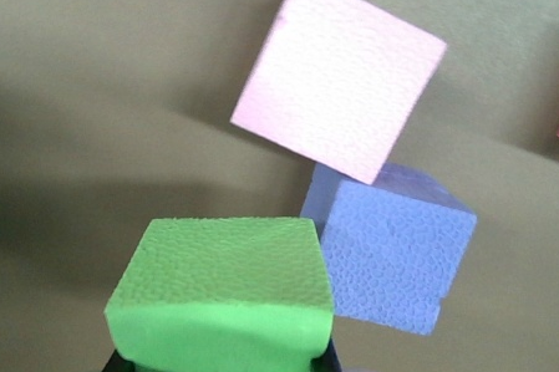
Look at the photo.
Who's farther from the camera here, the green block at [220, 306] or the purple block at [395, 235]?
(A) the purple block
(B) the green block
(A) the purple block
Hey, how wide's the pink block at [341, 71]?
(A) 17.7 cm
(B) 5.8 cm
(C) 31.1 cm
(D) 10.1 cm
(B) 5.8 cm
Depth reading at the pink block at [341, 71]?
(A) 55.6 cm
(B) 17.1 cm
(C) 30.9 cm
(B) 17.1 cm
